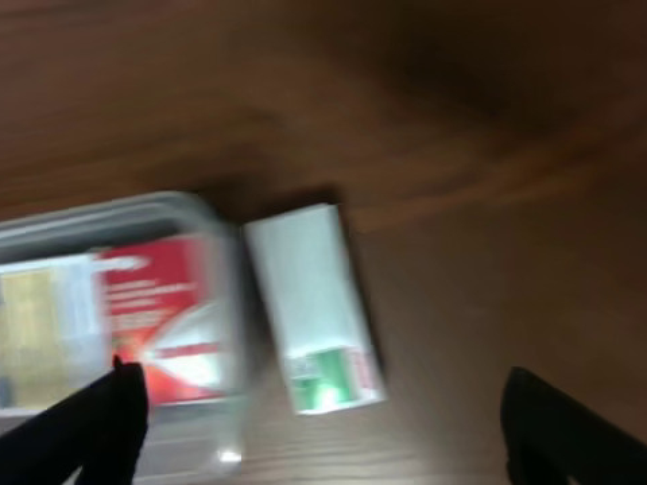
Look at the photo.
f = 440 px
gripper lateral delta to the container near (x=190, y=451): 8 cm to the left.
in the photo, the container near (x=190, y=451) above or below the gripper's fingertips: Below.
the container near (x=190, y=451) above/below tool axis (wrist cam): 14 cm down.
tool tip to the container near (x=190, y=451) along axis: 10 cm.
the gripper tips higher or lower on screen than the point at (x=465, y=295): Lower.
